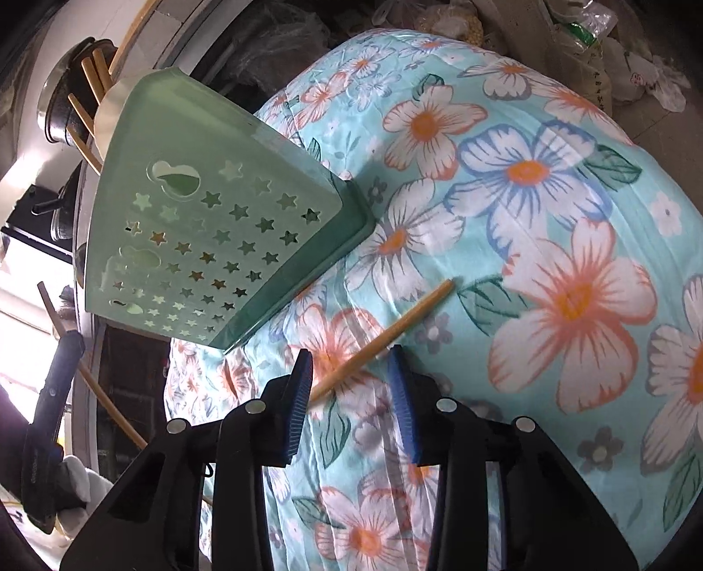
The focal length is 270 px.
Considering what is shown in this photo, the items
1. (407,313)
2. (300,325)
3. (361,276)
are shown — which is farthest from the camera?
(300,325)

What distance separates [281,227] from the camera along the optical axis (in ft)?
0.456

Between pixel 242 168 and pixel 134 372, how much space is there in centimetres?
154.6

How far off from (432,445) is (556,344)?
55 millimetres

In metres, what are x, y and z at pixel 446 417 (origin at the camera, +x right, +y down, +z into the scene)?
(0.029, 0.038, 0.070)

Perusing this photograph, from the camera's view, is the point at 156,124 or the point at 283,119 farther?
the point at 283,119

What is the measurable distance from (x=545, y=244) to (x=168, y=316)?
0.233 m

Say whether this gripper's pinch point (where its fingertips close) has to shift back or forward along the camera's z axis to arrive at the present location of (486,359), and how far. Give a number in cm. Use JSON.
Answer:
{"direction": "back", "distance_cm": 4.0}

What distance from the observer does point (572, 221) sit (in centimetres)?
7.3

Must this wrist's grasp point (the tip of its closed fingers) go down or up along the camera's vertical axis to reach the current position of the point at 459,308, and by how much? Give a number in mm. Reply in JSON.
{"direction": "up", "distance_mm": 29}

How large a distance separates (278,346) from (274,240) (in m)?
0.068

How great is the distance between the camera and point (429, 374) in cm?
10.3

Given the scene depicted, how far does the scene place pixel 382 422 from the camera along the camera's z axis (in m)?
0.110

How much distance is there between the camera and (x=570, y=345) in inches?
2.69

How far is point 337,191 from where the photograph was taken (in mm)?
142

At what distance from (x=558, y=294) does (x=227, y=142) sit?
0.465 ft

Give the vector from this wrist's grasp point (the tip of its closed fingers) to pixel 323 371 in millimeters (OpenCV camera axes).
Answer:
(-15, 8, 13)

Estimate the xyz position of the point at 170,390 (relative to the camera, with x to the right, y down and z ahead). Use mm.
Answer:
(-241, 135, 290)

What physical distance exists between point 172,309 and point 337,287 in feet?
0.412

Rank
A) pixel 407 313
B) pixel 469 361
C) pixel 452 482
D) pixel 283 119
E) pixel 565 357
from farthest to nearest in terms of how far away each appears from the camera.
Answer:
pixel 283 119, pixel 407 313, pixel 469 361, pixel 565 357, pixel 452 482

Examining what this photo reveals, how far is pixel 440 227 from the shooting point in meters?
0.115

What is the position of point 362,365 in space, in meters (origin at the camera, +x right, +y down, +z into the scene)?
(0.007, 0.035, 0.124)

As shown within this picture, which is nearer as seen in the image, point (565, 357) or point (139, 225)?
point (565, 357)

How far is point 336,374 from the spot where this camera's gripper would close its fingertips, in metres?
0.009

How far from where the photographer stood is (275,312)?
18.0 cm

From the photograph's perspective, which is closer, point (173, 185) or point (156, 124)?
point (156, 124)

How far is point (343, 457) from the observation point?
116mm
